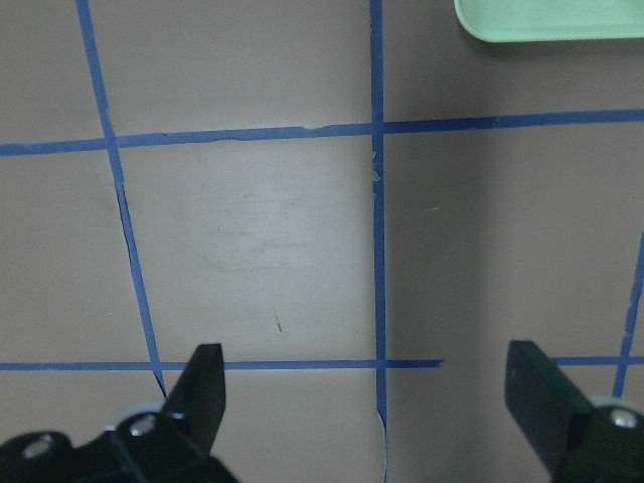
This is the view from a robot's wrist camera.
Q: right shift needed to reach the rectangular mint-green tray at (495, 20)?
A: yes
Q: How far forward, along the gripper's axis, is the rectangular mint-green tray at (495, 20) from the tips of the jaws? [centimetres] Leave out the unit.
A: 25.2
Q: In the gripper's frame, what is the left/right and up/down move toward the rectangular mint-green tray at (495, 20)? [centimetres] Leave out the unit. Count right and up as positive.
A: 11.3, 16.4
